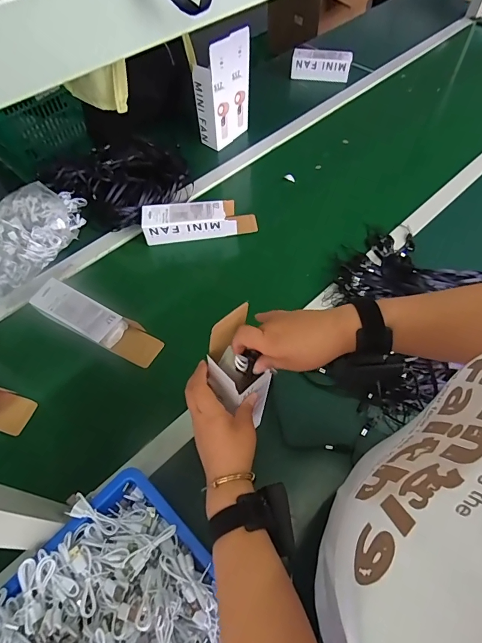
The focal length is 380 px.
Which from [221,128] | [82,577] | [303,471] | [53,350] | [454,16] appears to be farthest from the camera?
[454,16]

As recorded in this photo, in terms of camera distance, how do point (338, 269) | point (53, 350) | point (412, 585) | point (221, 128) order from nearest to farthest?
point (412, 585) → point (338, 269) → point (53, 350) → point (221, 128)

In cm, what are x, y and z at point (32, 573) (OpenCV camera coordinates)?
(-23.4, 28.1, 42.2)

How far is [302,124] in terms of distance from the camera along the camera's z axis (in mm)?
1136

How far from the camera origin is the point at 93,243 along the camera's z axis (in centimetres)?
83.6

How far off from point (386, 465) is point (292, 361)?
0.18 m

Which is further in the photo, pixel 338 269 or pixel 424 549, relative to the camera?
pixel 338 269

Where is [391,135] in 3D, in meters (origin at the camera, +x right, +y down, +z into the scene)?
(0.508, -0.630, 1.277)

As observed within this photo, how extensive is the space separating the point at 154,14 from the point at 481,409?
0.30 meters

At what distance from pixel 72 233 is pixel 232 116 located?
1.693ft

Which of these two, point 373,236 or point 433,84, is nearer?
point 373,236

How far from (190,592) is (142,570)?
62mm

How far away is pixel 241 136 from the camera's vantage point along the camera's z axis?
1070mm

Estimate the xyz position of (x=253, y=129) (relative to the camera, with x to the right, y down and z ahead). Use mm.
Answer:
(47, -729, 1436)

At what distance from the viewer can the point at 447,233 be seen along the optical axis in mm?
1304

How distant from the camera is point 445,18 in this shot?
1.62 m

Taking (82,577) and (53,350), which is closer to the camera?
(82,577)

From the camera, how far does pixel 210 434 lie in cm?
41.7

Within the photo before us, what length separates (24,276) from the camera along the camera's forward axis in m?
0.77

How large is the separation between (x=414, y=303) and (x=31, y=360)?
0.81 m

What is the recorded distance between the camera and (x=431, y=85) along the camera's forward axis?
125.3cm

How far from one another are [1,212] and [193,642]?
2.623 ft

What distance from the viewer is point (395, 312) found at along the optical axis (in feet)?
1.27
